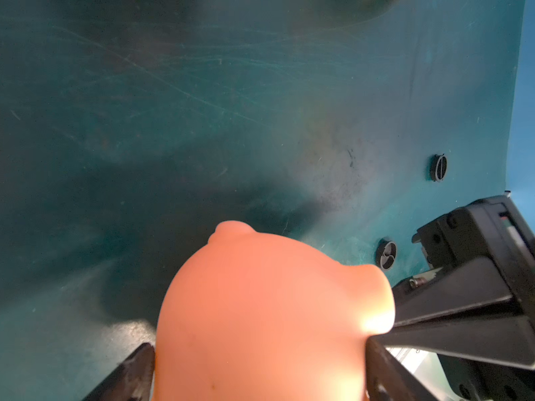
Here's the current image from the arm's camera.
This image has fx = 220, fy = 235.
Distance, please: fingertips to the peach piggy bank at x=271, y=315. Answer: approximately 0.022 metres
